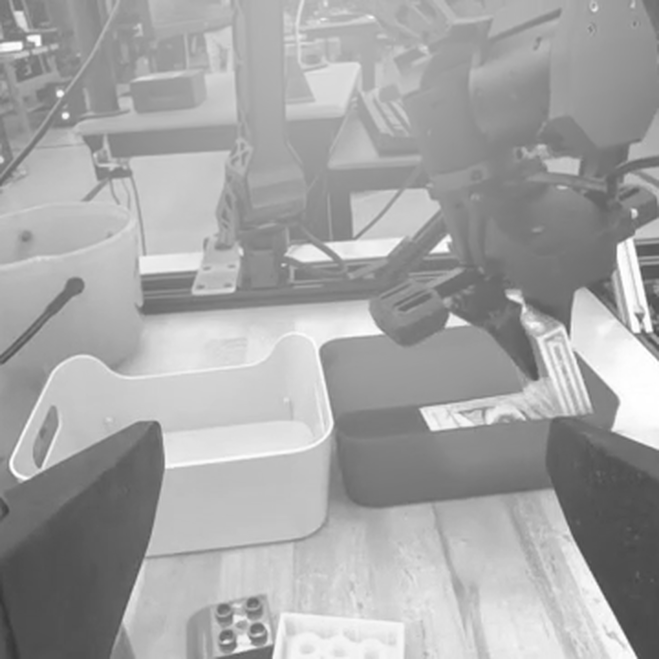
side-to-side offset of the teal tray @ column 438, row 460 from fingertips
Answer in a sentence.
With respect to the gripper tips, the lateral displacement of the teal tray @ column 438, row 460 is 81 mm to the right.
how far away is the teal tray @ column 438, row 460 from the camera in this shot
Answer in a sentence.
The z-distance from the camera to the teal tray @ column 438, row 460 is 383 mm.
